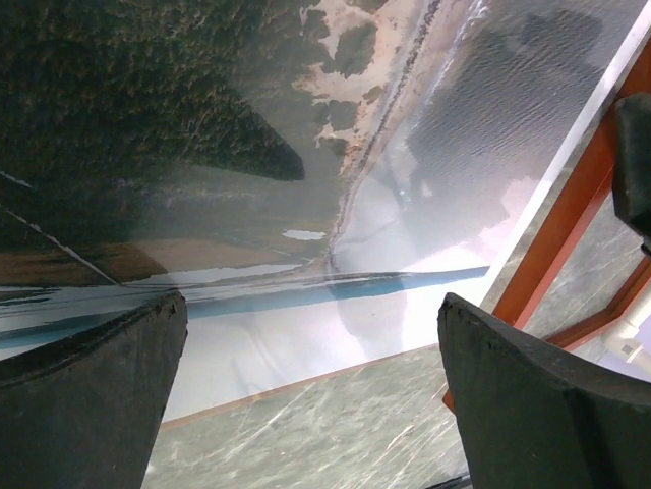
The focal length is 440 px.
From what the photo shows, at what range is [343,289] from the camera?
0.672 ft

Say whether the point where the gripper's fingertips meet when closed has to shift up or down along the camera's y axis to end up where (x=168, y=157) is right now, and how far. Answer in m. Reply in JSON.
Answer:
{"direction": "up", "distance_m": 0.042}

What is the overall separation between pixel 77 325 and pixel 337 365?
14.6cm

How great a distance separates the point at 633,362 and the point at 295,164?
2.241 feet

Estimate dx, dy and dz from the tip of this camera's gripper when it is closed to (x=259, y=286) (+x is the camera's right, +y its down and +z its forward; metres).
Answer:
(-0.020, -0.002, 0.022)

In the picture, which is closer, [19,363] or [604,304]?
[19,363]

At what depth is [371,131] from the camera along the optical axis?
0.516 ft

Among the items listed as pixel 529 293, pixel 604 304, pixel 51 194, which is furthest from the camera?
pixel 604 304

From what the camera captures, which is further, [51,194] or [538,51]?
[538,51]

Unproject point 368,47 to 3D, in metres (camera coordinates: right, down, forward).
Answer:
(0.013, -0.061, 0.136)

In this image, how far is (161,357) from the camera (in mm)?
129

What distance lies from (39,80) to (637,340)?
0.746 metres

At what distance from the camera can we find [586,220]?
0.936ft

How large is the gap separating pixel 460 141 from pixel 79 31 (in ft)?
0.479

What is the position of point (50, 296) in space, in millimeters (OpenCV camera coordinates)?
(-79, 15, 125)

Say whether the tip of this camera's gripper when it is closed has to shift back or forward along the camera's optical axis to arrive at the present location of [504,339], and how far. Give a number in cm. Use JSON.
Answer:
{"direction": "back", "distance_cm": 5.1}

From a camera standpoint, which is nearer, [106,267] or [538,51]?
[106,267]

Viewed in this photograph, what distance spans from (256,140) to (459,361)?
87mm

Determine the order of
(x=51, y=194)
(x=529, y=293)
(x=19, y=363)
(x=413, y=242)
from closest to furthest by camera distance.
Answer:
(x=19, y=363) → (x=51, y=194) → (x=413, y=242) → (x=529, y=293)

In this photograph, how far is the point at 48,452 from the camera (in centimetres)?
7.7

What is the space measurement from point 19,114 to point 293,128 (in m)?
0.071

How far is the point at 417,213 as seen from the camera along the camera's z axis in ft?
0.664

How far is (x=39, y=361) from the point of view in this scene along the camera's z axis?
0.278ft

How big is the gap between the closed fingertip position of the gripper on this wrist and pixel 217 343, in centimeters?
5.2

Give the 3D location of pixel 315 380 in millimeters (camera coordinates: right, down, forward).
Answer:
(-5, 76, 246)

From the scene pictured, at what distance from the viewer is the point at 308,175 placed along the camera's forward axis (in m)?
0.152

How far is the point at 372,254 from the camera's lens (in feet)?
0.660
